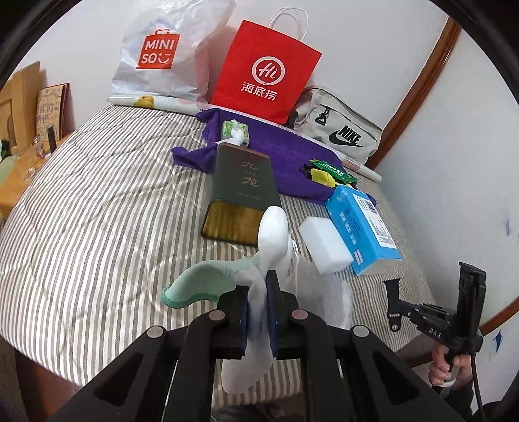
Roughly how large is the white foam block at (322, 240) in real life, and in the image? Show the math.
Real size ≈ 8.7 cm
Edges: (310, 216), (339, 271)
Apparent size = sqrt((339 - 310)^2 + (271 - 216)^2) = 62 px
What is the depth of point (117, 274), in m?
0.154
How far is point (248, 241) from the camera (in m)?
0.233
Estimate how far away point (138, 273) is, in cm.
16.5
